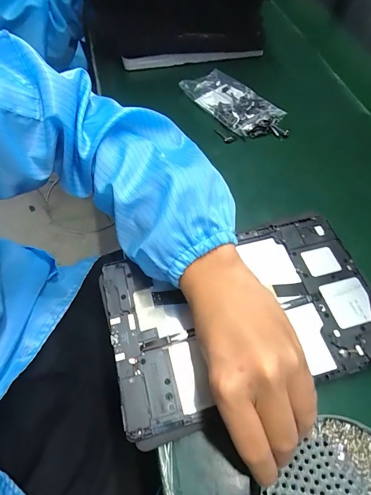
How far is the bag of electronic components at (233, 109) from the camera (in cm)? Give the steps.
Edge pixels: (194, 79), (284, 138)
Physical size ≈ 16.2 cm
Size in the image = √((284 - 194)² + (138 - 79)²) = 108 px
Focal length ≈ 300 px
Distance from the camera = focal length · physical size / size in the image = 300 · 16.2 / 108 = 45.0 cm
